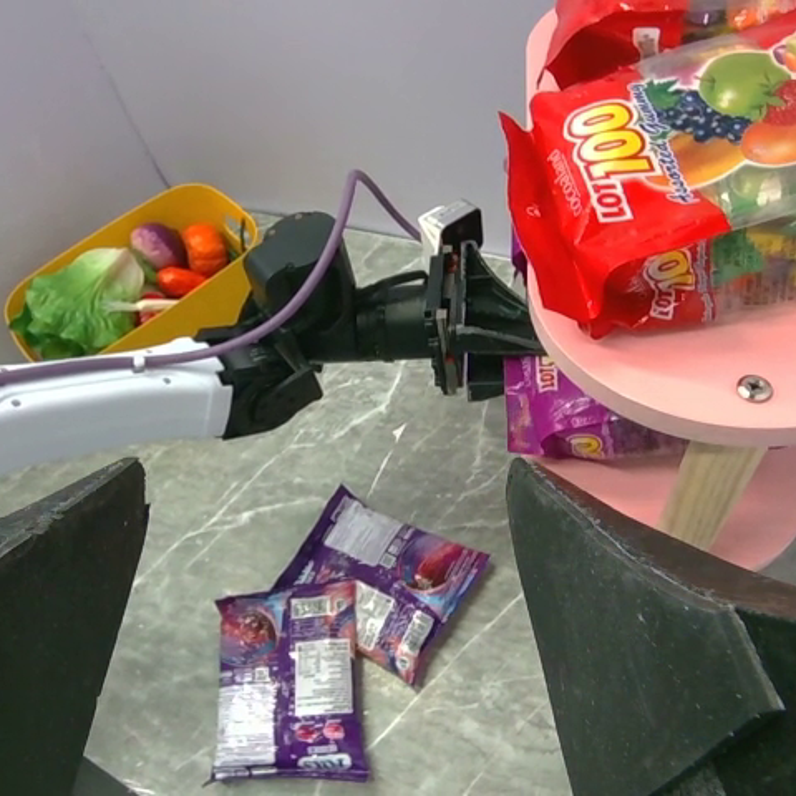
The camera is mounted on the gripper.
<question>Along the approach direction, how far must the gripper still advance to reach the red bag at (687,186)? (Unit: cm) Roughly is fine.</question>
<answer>16 cm.</answer>
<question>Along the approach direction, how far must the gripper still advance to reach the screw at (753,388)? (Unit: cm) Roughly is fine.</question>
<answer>9 cm.</answer>
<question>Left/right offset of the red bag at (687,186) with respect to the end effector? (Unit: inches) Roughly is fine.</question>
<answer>Right 6 in.</answer>
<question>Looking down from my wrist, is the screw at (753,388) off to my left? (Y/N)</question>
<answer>N.</answer>
